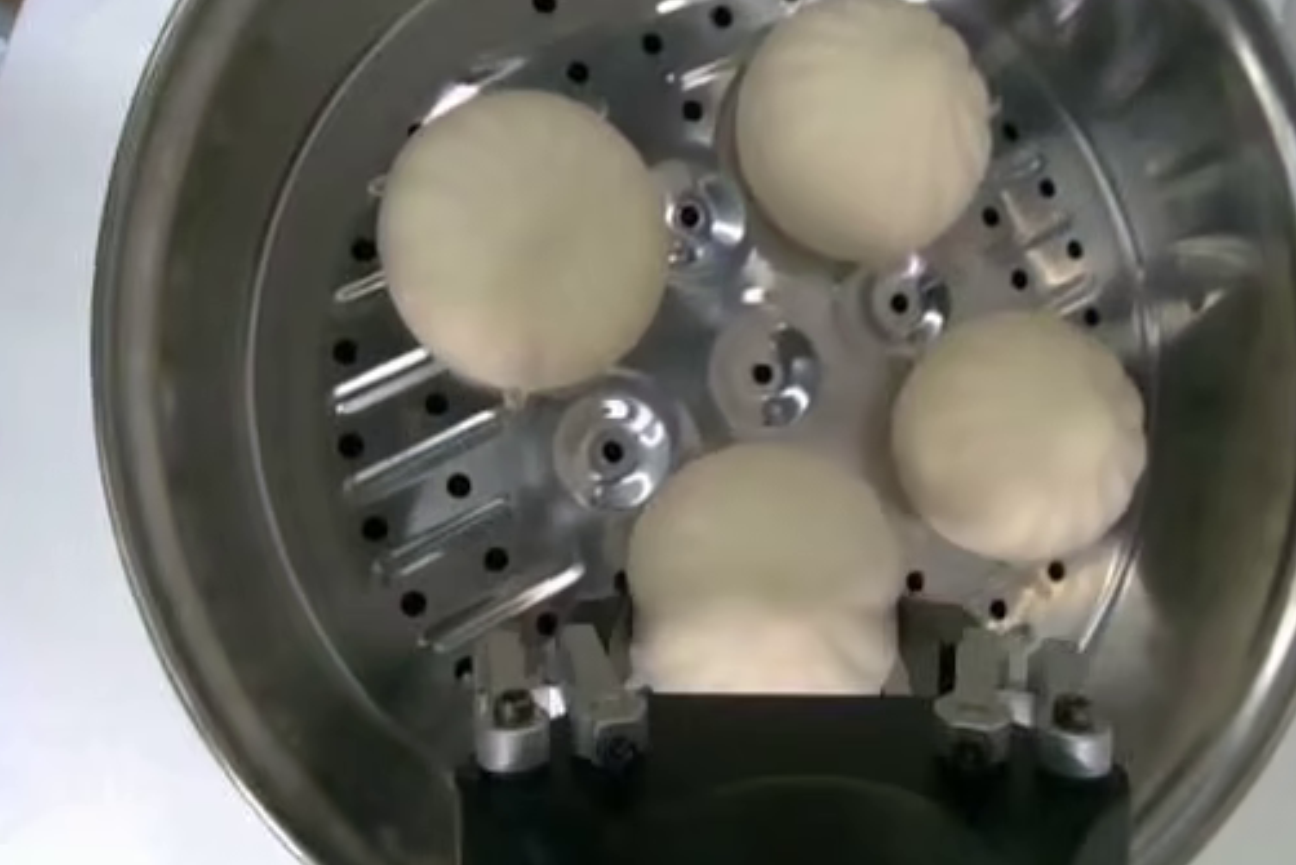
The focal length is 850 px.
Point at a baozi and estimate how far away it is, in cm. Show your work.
Location: (525, 238)
Edges: (476, 100), (571, 384)
Span in the image = √((571 - 476)² + (384 - 100)²) = 299 px
Actual span ≈ 7.4 cm
Depth = focal length × actual span / span in the image = 850 × 7.4 / 299 = 21.0 cm
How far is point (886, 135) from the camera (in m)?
0.22
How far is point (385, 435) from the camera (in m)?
0.23
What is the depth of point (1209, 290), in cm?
24.4
